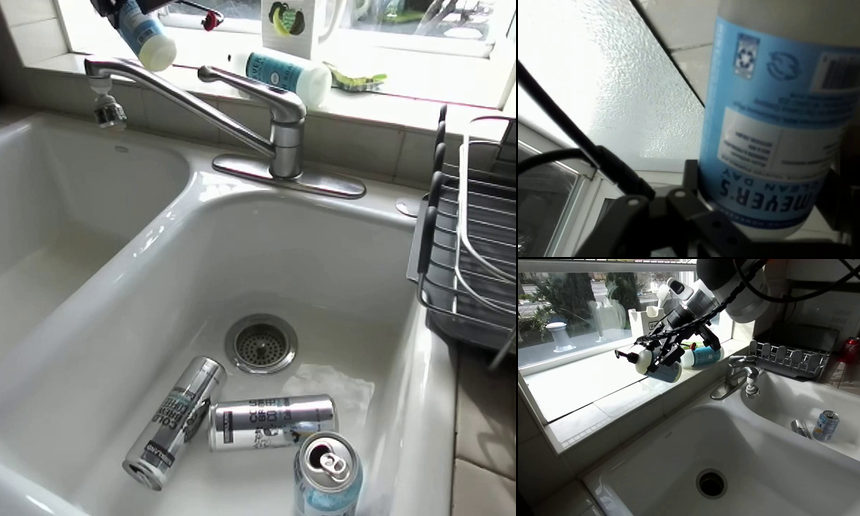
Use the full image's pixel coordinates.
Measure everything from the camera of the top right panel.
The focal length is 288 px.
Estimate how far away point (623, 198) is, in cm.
11.6
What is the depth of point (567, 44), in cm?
24.5
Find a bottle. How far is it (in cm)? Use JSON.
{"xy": [779, 99], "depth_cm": 10.2}
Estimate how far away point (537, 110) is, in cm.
38.5
